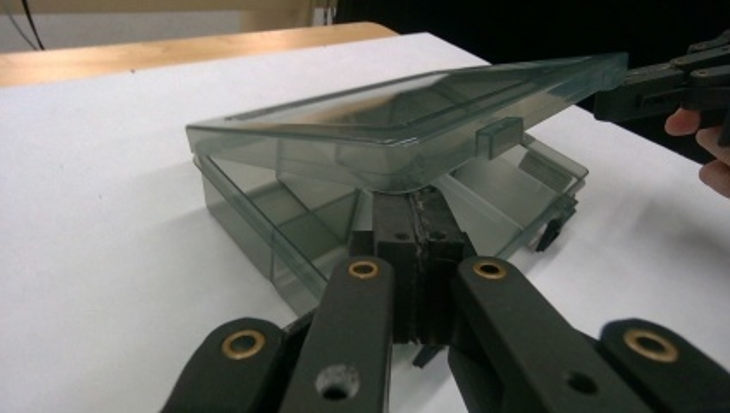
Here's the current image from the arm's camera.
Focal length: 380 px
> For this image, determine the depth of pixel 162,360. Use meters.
0.142 m
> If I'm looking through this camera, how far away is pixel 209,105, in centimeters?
27.9 cm
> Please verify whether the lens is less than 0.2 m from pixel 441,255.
yes
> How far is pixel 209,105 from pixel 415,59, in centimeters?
26.2 cm
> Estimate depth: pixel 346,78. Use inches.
14.5 in
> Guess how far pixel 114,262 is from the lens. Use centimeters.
16.8 cm
